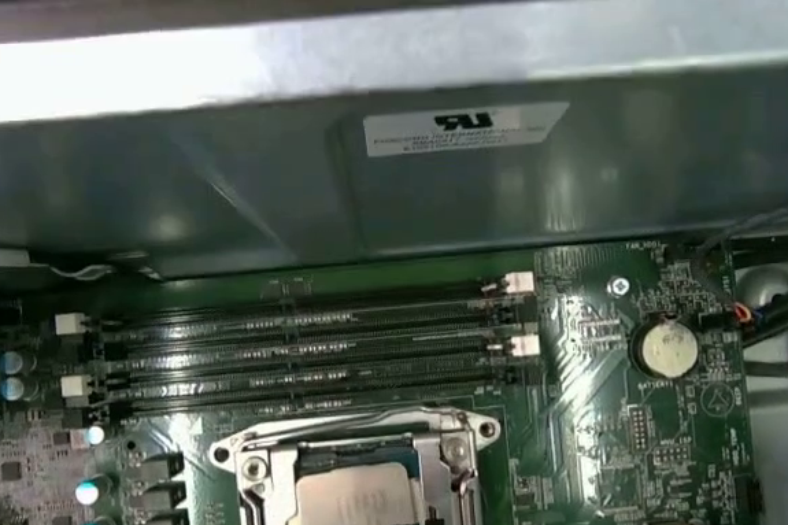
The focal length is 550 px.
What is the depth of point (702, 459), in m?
0.195
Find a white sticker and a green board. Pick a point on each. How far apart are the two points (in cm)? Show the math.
White sticker: pixel (466, 130), depth ≈ 8.4 cm
Green board: pixel (637, 439), depth ≈ 19.4 cm
Gap across the image ≈ 10.4 cm
Depth gap = 19.4 - 8.4 = 11.0 cm
Distance = √(gap across the image² + depth gap²) = √(10.4² + 11.0²) = 15.1 cm
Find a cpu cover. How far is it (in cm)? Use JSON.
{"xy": [261, 514], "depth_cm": 18.6}
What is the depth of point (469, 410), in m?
0.193
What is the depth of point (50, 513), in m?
0.190
